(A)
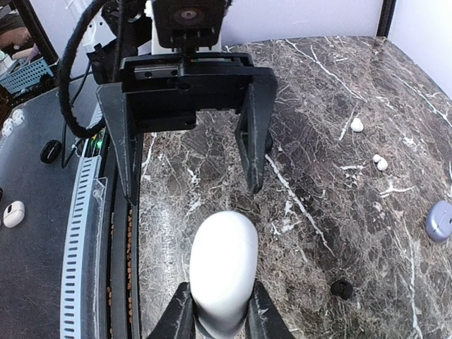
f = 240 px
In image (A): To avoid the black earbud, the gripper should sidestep left.
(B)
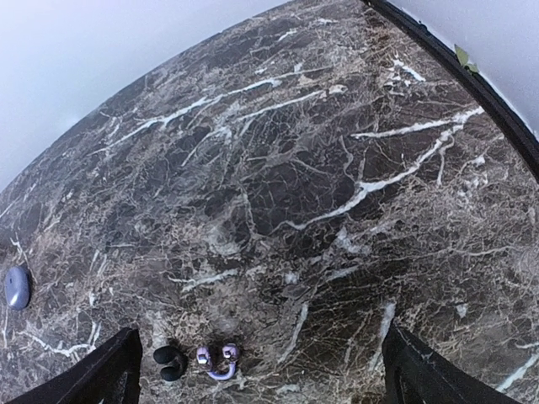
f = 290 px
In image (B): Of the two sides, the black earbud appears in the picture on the left.
